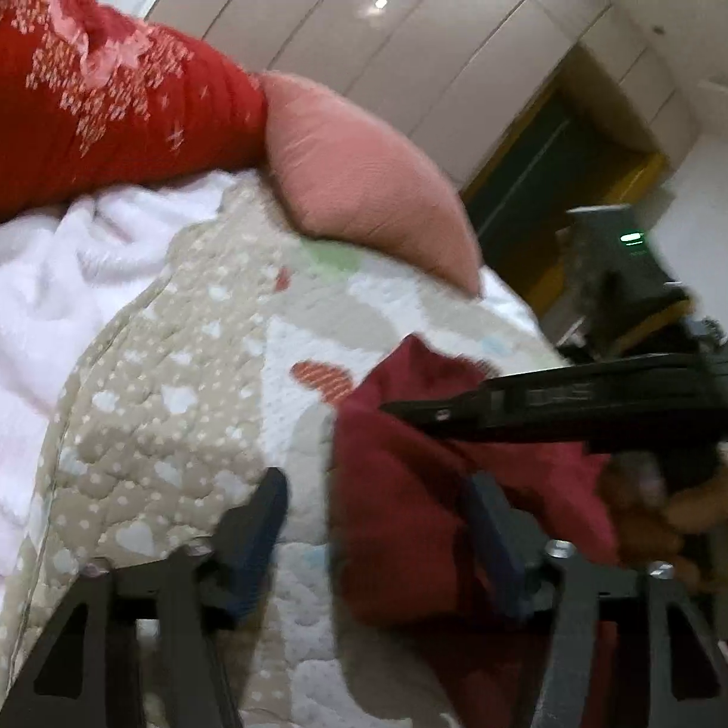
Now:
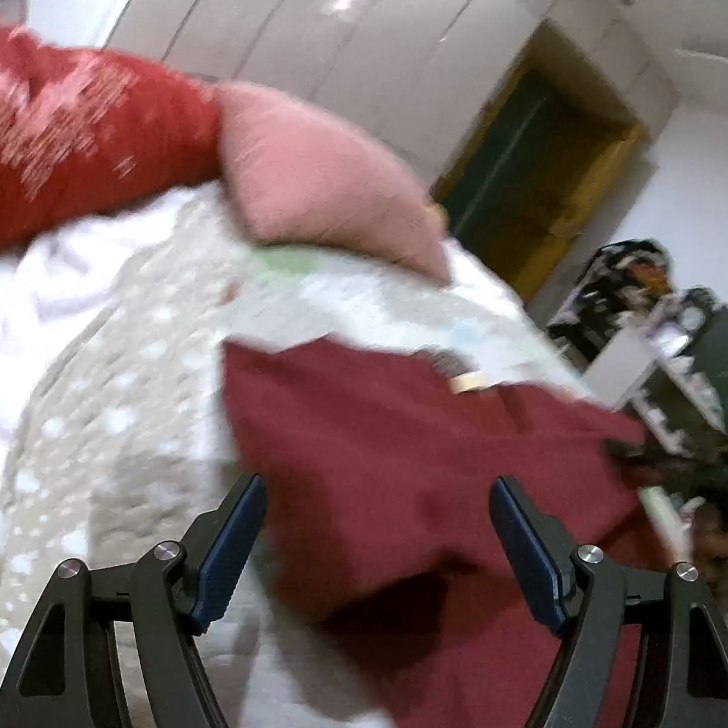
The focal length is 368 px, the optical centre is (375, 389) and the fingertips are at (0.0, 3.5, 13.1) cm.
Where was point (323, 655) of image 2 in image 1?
[397, 656]
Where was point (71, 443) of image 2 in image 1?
[126, 421]
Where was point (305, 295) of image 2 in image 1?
[353, 292]
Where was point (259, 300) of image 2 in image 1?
[310, 291]
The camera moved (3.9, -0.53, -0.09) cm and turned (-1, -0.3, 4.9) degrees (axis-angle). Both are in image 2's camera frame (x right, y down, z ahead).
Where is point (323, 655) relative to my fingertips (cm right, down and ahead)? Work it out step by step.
In image 1: (397, 656)
Lens distortion: too large to triangulate
Depth ≈ 11.8 cm
Right of the camera ≈ -2.1 cm
Down from the camera ≈ 10.6 cm
From the fingertips = (right, down, depth) - fingertips = (-2.1, 10.6, 11.8) - (0.0, 3.5, 13.1) = (-2.1, 7.1, -1.3) cm
Between the fingers? no
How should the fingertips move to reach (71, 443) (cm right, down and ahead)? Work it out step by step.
In image 1: (126, 421)
Lens distortion: too large to triangulate
Depth ≈ 11.9 cm
Right of the camera ≈ -13.3 cm
Down from the camera ≈ 2.4 cm
From the fingertips = (right, down, depth) - fingertips = (-13.3, 2.4, 11.9) - (0.0, 3.5, 13.1) = (-13.3, -1.1, -1.2) cm
Between the fingers? no
